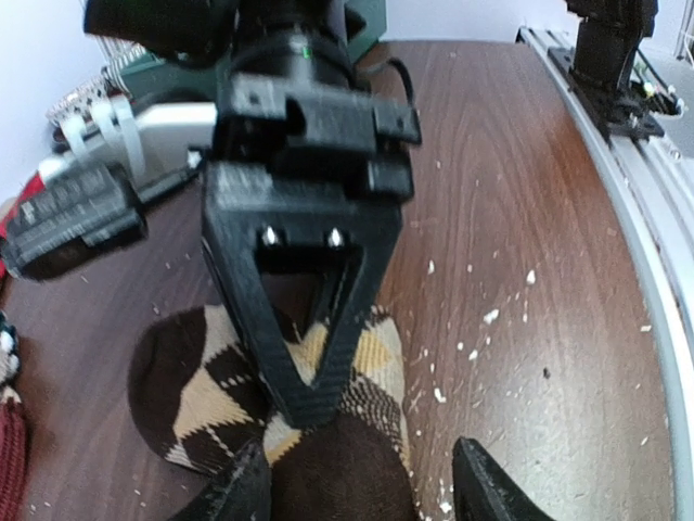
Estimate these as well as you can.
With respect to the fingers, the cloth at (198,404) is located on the left.
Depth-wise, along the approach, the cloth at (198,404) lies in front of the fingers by 2.9 cm.
